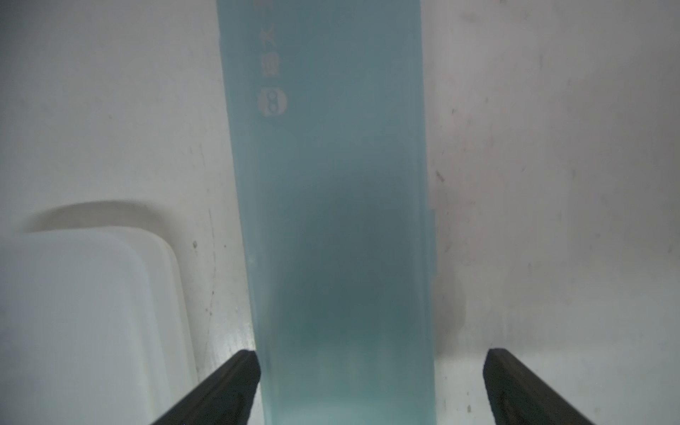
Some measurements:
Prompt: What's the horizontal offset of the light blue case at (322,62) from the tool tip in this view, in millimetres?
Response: Left 17 millimeters.

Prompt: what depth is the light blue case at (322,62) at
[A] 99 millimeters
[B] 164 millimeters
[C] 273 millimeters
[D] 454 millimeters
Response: [A]

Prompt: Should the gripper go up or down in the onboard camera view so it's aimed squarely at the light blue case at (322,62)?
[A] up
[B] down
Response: [A]

